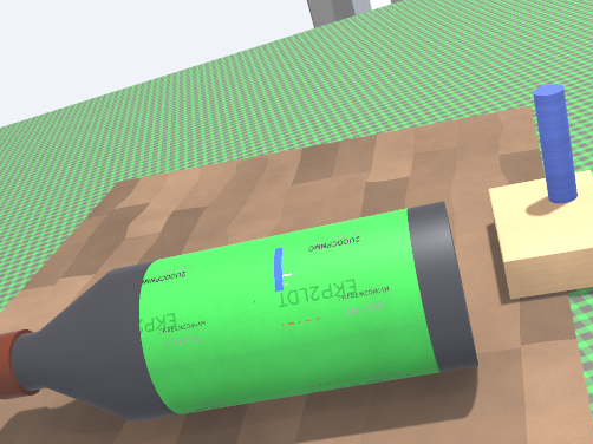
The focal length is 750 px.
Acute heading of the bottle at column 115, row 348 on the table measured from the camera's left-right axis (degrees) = 5°
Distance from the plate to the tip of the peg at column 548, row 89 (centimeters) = 5.6 cm
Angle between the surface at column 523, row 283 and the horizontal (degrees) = 90°
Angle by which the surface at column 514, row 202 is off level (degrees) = 0°
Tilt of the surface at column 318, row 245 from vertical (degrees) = 80°
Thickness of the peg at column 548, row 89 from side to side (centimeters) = 1.4 cm
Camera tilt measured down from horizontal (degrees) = 26°
